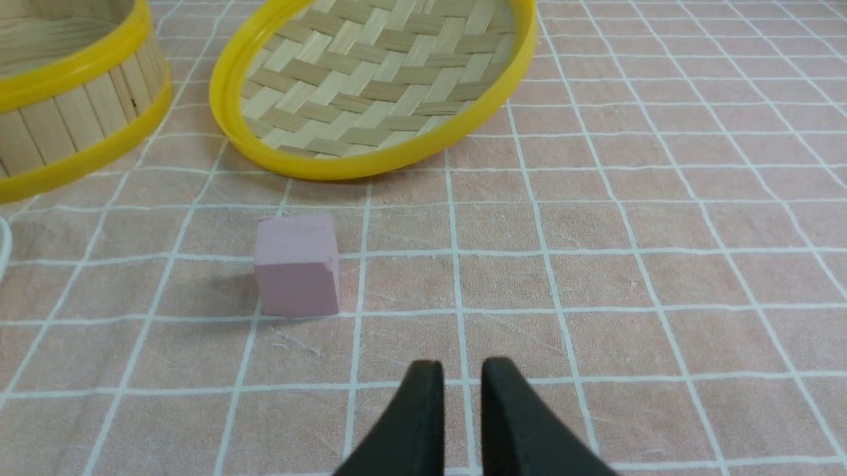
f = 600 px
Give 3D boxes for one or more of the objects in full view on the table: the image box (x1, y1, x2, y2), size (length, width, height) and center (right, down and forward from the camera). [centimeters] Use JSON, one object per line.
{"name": "pink cube", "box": [254, 214, 339, 317], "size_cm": [3.6, 3.2, 3.5], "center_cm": [-5.6, 1.5, 28.0]}

